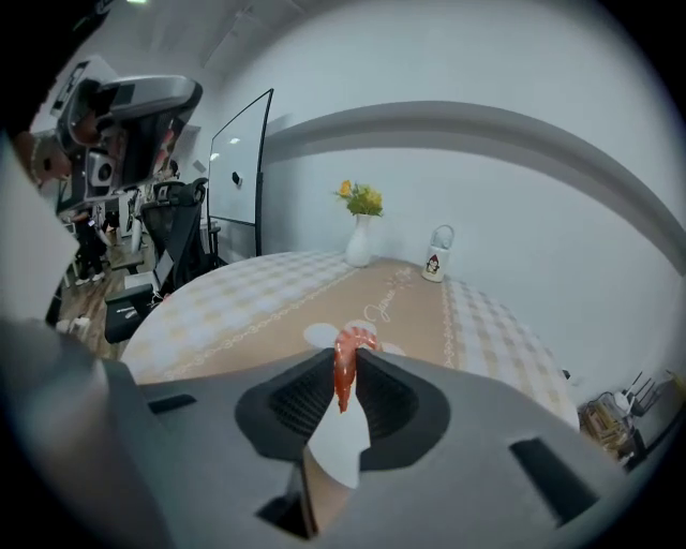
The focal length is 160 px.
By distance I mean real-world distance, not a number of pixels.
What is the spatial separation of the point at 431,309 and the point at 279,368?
41.2 cm

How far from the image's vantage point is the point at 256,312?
29.9 cm

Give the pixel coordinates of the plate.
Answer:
(340, 444)

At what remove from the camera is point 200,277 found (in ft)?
1.27

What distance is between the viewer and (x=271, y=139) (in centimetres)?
99.7

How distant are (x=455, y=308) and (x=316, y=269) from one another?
1.499ft

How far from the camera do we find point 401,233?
79.0 cm

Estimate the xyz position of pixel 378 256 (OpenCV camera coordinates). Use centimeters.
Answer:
(18.6, -8.1, 84.3)

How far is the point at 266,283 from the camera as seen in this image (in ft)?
1.38

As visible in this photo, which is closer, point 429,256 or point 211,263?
point 429,256

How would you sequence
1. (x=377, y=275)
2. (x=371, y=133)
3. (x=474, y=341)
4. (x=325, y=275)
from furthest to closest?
(x=371, y=133)
(x=377, y=275)
(x=325, y=275)
(x=474, y=341)

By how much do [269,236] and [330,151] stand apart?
3.016ft

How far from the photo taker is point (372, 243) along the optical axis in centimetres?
89.1

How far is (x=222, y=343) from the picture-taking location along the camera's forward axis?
207mm

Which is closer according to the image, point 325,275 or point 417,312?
point 417,312

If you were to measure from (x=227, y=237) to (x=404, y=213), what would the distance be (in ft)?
7.52

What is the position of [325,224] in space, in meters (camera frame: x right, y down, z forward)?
(-0.122, -0.313, 1.037)

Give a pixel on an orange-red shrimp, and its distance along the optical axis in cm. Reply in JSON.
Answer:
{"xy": [345, 364], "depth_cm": 10.4}

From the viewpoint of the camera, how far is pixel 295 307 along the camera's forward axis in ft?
1.11
